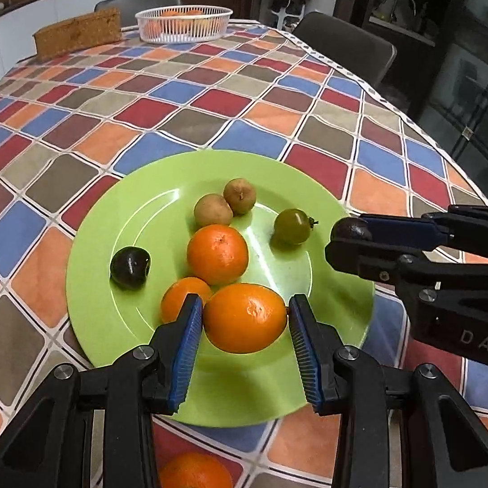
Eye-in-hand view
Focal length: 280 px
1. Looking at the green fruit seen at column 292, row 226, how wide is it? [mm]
It's about 28mm across.
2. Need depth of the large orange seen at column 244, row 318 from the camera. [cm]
Maybe 10.7cm.
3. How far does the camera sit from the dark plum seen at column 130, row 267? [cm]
That's 16.2cm.
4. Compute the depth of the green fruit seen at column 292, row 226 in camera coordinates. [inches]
Roughly 7.8in from the viewpoint.
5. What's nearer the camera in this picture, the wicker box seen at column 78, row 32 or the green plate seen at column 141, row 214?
The green plate is the nearer one.
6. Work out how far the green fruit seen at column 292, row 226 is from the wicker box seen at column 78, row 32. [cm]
Best guess: 76.6cm.
